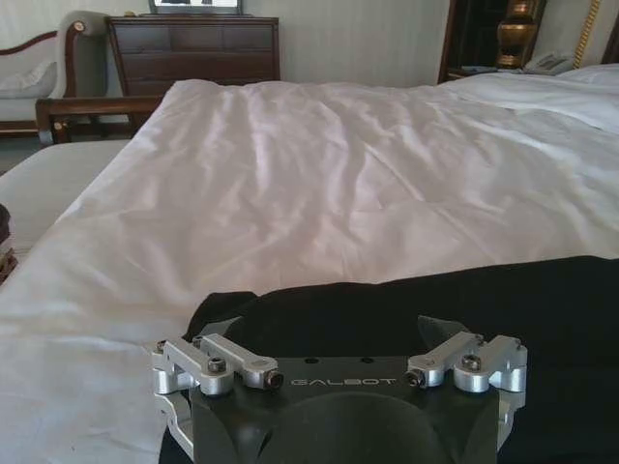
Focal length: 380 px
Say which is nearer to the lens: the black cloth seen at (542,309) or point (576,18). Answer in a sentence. When the black cloth seen at (542,309) and point (576,18) are compared by distance to the camera, the closer is the black cloth seen at (542,309).
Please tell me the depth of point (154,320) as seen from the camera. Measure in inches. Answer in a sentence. In camera coordinates, point (154,320) has a depth of 12.0 inches.
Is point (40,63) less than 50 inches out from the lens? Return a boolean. False
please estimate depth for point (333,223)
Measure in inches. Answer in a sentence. Measured from the camera, point (333,223) is 19.3 inches away.
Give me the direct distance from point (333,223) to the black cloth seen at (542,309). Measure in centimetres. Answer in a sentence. The distance of point (333,223) from the black cloth seen at (542,309) is about 25.2 centimetres.
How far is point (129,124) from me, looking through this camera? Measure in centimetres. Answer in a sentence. From the lens, point (129,124) is about 313.8 centimetres away.
